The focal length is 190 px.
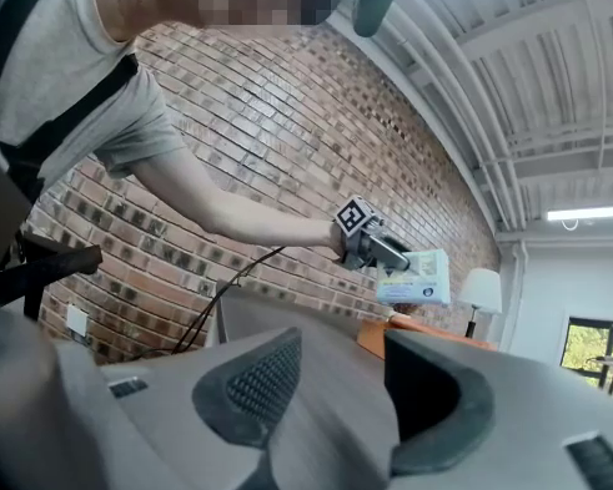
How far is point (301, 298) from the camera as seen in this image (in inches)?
31.19

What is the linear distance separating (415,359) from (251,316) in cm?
35.7

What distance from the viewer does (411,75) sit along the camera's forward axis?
0.985m

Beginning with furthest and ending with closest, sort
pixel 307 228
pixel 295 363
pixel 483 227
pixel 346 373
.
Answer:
pixel 483 227
pixel 307 228
pixel 346 373
pixel 295 363

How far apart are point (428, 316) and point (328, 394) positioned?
4.881 feet

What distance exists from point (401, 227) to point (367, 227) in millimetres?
856

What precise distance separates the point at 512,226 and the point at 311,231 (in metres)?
3.356

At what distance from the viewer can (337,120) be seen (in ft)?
2.680

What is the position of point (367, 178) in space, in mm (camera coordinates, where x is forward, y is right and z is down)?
(903, 310, -344)

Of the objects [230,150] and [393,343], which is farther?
[230,150]

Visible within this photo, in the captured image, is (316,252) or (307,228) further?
(316,252)

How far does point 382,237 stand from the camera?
1.000 feet

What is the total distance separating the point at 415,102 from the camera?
3.462 feet

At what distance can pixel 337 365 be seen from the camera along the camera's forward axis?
270 millimetres

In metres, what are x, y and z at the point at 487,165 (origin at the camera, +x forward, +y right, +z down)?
(1.355, 1.897, -0.862)

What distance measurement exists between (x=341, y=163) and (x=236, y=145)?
1.538 ft

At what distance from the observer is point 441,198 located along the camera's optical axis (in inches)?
47.95

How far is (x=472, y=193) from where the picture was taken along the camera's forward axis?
1515mm

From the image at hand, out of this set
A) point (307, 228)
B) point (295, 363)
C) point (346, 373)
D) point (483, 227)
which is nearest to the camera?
point (295, 363)

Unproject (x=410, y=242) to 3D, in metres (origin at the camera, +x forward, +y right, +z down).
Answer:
(1.066, 0.645, -0.013)

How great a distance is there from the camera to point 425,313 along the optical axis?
1.234m

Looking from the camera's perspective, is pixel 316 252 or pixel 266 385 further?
pixel 316 252

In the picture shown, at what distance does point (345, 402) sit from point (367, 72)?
4.835 feet
